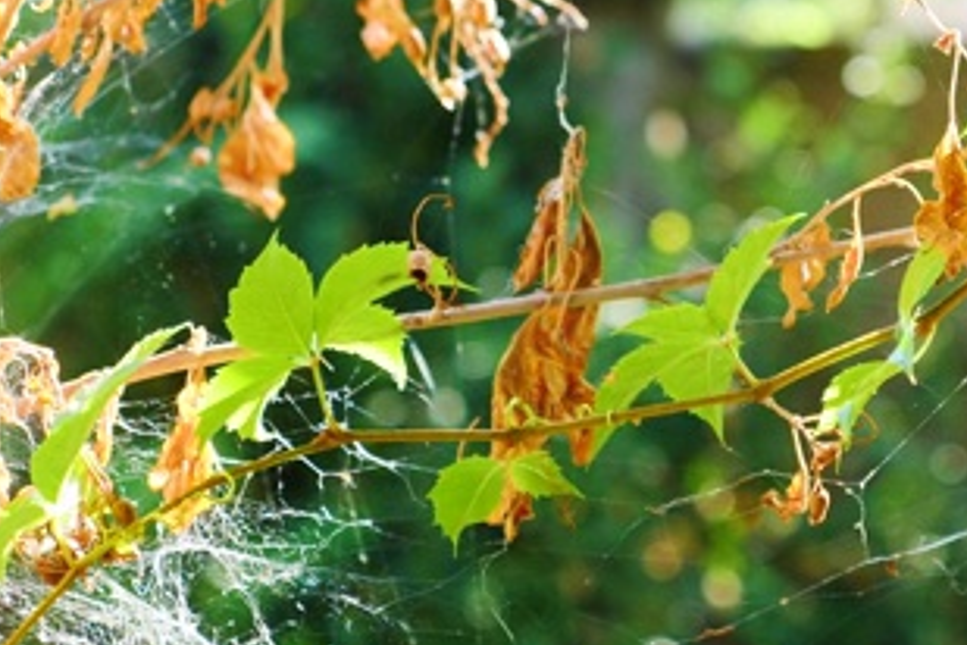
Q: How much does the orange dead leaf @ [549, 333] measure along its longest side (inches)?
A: My estimate is 4.3 inches.
